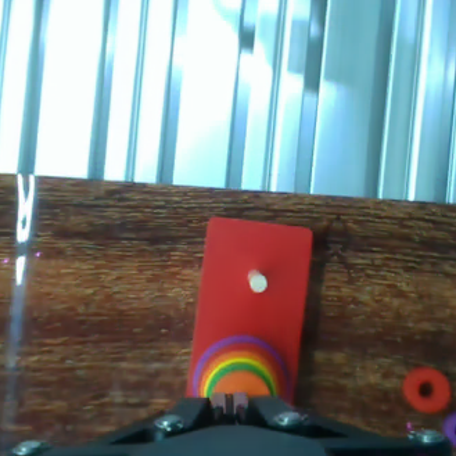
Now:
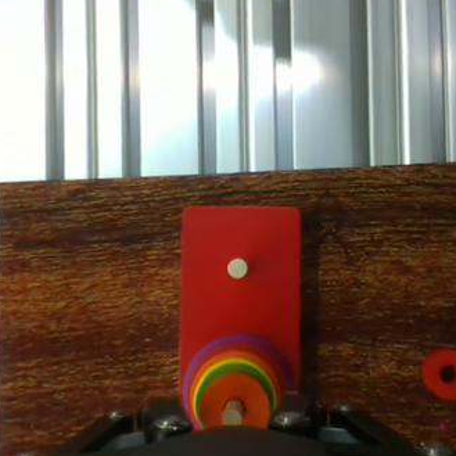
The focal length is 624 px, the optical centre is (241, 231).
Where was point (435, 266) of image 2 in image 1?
[426, 294]
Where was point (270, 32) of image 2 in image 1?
[303, 67]
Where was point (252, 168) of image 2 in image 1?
[274, 188]
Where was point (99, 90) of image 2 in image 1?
[142, 101]
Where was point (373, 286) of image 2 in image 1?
[369, 305]
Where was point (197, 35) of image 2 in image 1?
[237, 57]
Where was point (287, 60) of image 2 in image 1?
[315, 93]
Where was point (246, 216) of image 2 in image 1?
[264, 232]
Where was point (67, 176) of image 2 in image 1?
[106, 175]
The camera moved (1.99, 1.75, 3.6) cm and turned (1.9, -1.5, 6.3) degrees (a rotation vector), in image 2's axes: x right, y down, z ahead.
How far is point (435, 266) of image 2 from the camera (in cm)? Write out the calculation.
Match in image 1: (426, 294)
Lens distortion: small
With the camera's turn undone = (426, 294) rotated by (-1.9, 1.5, -6.3) degrees = (452, 294)
Parallax in y = 294 - 266 = 28 px
Pixels from centre = 294 - 231 = 63 px
Depth = (focal length * move down - pixels from centre * move ahead) / parallax = (624 * 1.75 - 63 * 3.6) / 28 = (1092 - 226.8) / 28 = 865.2 / 28 = 30.9 cm
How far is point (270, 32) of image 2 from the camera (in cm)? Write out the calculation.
Match in image 1: (303, 67)
Lens distortion: small
With the camera's turn undone = (303, 67) rotated by (-1.9, 1.5, -6.3) degrees = (302, 82)
Parallax in y = 82 - 32 = 50 px
Pixels from centre = 82 - 231 = -149 px
Depth = (focal length * move down - pixels from centre * move ahead) / parallax = (624 * 1.75 - (-149) * 3.6) / 50 = (1092 - (-536.4)) / 50 = 1628.4 / 50 = 32.6 cm
